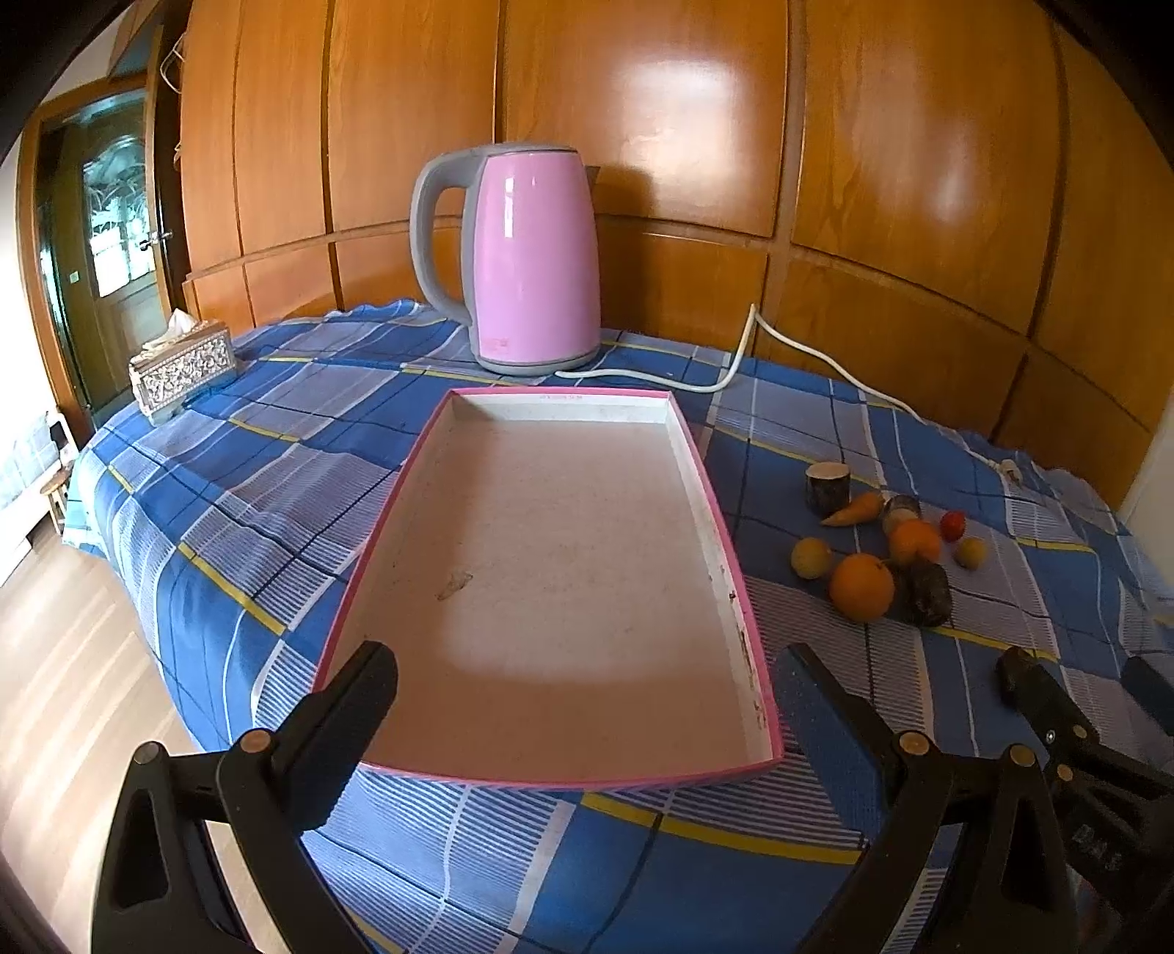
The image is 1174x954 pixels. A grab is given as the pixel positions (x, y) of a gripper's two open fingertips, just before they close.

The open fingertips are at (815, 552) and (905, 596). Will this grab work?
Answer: No

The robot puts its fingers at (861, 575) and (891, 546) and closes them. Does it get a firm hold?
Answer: No

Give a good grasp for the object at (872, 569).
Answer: [[817, 580], [892, 607]]

